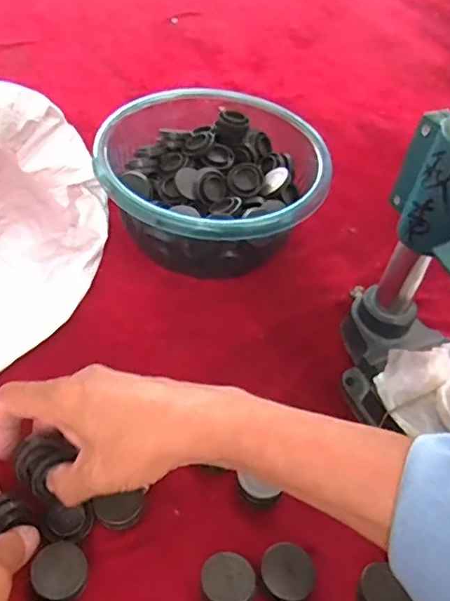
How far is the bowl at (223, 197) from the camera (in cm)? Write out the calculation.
Edge pixels: (93, 169), (332, 169)
True size: about 23.1 cm
Size in the image = 332 - 93 = 239 px
Focal length: about 550 px
Distance from the camera = focal length * true size / size in the image = 550 * 23.1 / 239 = 53.2 cm
